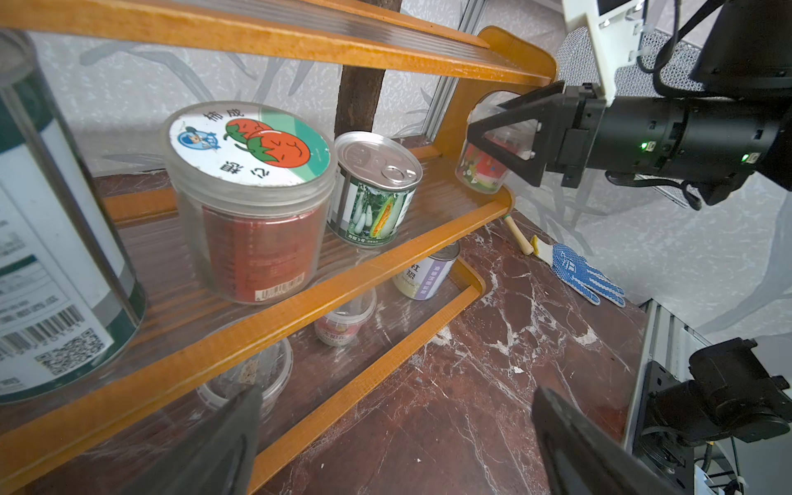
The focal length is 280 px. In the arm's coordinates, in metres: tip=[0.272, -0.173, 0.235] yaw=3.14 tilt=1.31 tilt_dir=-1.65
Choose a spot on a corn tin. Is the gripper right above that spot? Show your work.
Corn tin: at (372, 193)
Going straight down, the gripper lands: below the picture
Error right in the picture ≈ -0.012 m
Error up in the picture ≈ 0.142 m
Picture right, in the arm's axes = (cos(yaw), sin(yaw)) = (cos(3.14), sin(3.14)) = (-1.000, 0.002)
Picture up, in the arm's axes = (-sin(yaw), cos(yaw)) = (-0.002, -1.000)
Move = error right * picture right + error up * picture up = -0.012 * (-1.000, 0.002) + 0.142 * (-0.002, -1.000) = (0.012, -0.142) m
Goal = tip + move = (0.272, -0.173) + (0.012, -0.142) = (0.284, -0.315) m
Distance to move = sqrt(0.012^2 + (-0.142)^2) = 0.143 m
Lined up (within 0.02 m)? 0.143 >= 0.02, so no
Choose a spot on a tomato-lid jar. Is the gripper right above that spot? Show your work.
Tomato-lid jar: at (250, 206)
Going straight down, the gripper lands: below the picture
Error right in the picture ≈ -0.071 m
Error up in the picture ≈ 0.070 m
Picture right, in the arm's axes = (cos(yaw), sin(yaw)) = (cos(3.14), sin(3.14)) = (-1.000, 0.002)
Picture up, in the arm's axes = (-sin(yaw), cos(yaw)) = (-0.002, -1.000)
Move = error right * picture right + error up * picture up = -0.071 * (-1.000, 0.002) + 0.070 * (-0.002, -1.000) = (0.071, -0.070) m
Goal = tip + move = (0.272, -0.173) + (0.071, -0.070) = (0.343, -0.243) m
Distance to move = sqrt(0.071^2 + (-0.070)^2) = 0.100 m
Lined up (within 0.02 m)? 0.100 >= 0.02, so no
